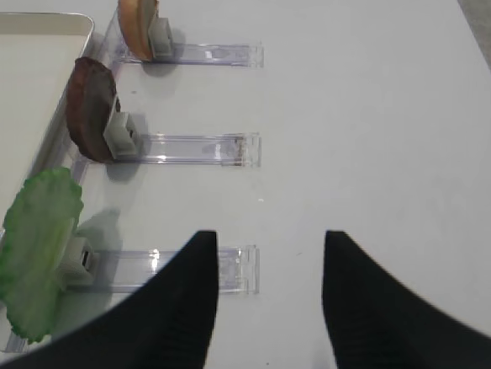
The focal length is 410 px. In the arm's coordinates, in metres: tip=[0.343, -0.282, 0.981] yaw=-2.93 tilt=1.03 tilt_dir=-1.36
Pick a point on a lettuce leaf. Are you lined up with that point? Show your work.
Lettuce leaf: at (38, 244)
Where the gripper would land if lowered straight down: below the image
Error right in the image ≈ -0.146 m
Error up in the image ≈ 0.070 m
Image right, in the arm's axes = (cos(yaw), sin(yaw)) = (cos(-2.93), sin(-2.93)) = (-0.978, -0.210)
Image up, in the arm's axes = (-sin(yaw), cos(yaw)) = (0.210, -0.978)
Move = error right * image right + error up * image up = -0.146 * (-0.978, -0.210) + 0.070 * (0.210, -0.978) = (0.157, -0.038) m
Target = tip + move = (0.343, -0.282) + (0.157, -0.038) = (0.500, -0.320) m
Length of the move = sqrt(0.157^2 + (-0.038)^2) = 0.162 m
Lined up (within 0.02 m)? 0.162 >= 0.02, so no
